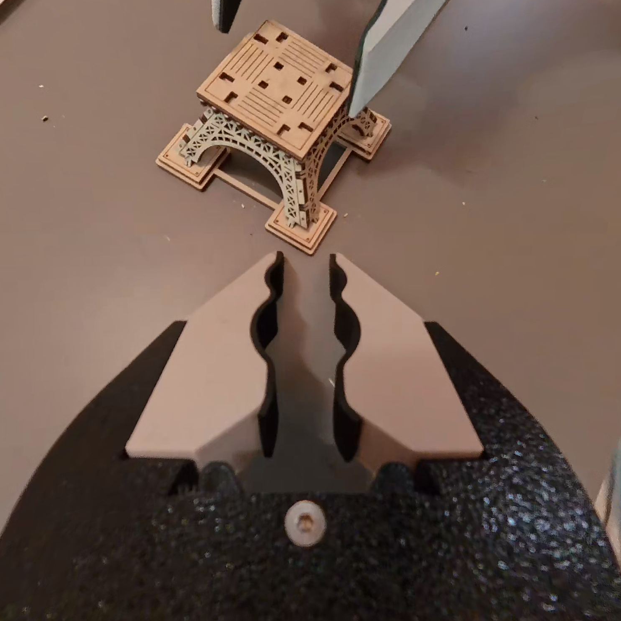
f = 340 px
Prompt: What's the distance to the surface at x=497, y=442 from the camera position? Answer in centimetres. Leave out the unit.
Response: 6.7

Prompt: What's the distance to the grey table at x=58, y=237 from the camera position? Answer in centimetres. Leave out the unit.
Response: 14.4

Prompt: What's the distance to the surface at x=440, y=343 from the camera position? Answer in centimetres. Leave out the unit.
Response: 9.0

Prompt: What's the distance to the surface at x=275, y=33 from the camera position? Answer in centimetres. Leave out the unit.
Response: 13.0

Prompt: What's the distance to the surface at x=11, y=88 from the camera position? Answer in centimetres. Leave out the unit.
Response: 15.2

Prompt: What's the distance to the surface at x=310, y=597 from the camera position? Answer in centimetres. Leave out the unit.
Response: 4.5

